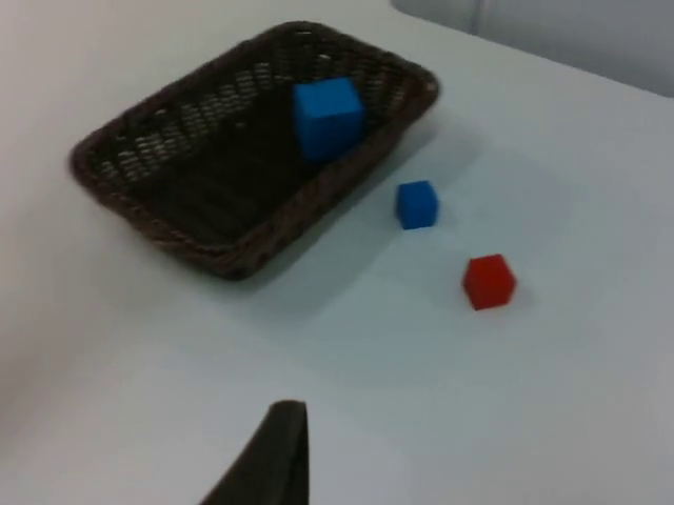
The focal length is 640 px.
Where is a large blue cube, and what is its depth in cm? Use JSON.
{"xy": [329, 107], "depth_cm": 55.4}
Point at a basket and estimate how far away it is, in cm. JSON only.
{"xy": [200, 165], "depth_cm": 58.9}
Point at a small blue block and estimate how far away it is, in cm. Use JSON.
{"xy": [417, 205], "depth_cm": 53.1}
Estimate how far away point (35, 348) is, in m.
0.471
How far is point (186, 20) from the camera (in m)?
0.792
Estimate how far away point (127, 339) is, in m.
0.476
